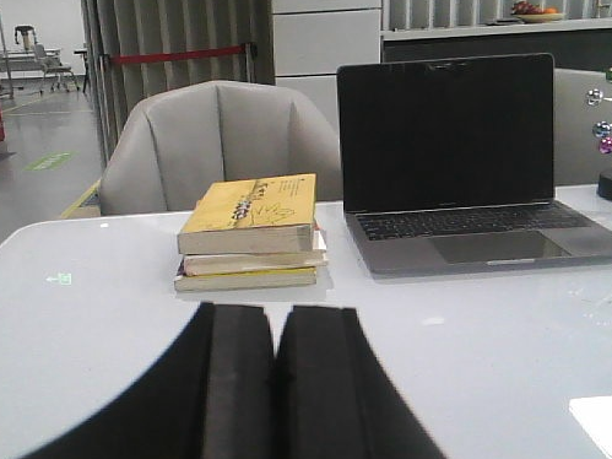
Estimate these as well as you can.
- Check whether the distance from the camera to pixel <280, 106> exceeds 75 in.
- no
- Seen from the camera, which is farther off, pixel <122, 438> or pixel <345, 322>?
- pixel <345, 322>
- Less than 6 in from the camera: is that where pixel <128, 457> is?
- yes
